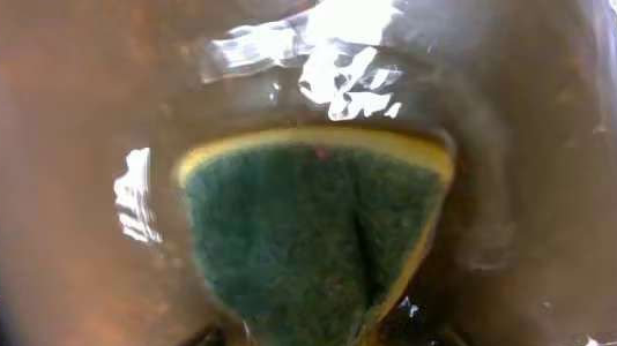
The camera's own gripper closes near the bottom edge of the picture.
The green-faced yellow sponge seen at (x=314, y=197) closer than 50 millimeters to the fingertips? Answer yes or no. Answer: yes
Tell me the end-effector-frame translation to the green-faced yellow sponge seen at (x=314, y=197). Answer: left: 4 millimeters; up: 36 millimeters; forward: 9 millimeters
